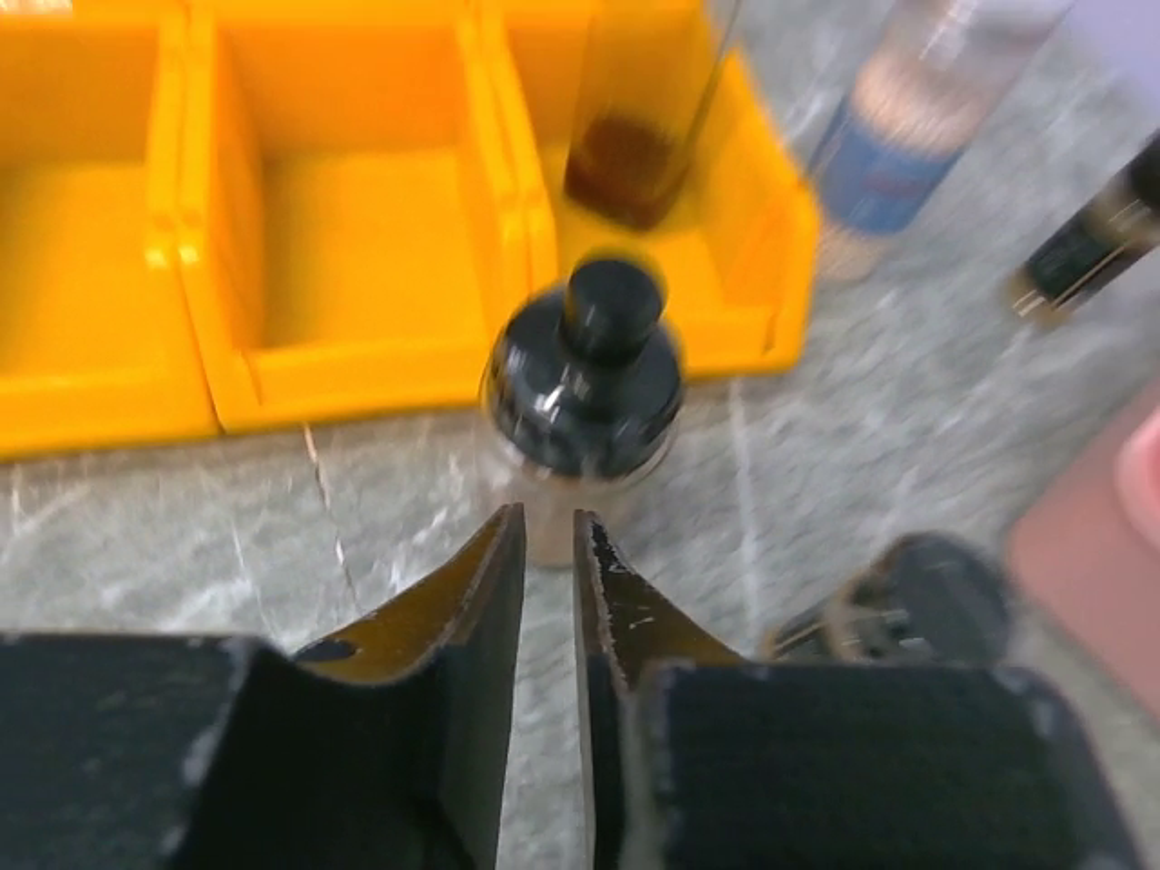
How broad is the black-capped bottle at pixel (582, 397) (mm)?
Approx. 57 millimetres.
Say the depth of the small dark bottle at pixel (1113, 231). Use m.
Approx. 0.33 metres.
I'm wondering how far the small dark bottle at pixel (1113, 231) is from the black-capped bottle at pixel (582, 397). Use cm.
Approx. 30 centimetres.
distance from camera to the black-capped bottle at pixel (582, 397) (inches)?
Approx. 8 inches.
